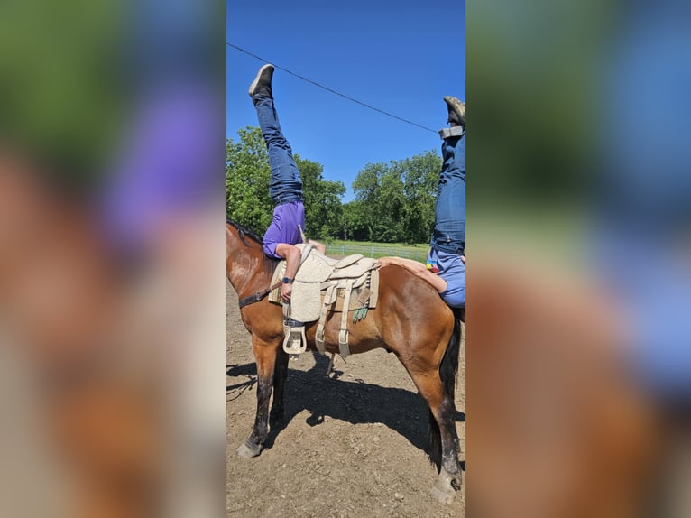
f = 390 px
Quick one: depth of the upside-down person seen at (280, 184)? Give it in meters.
2.518 meters
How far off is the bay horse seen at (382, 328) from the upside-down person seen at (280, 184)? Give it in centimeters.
111.2 centimeters
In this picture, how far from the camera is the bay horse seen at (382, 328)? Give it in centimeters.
240.5 centimeters
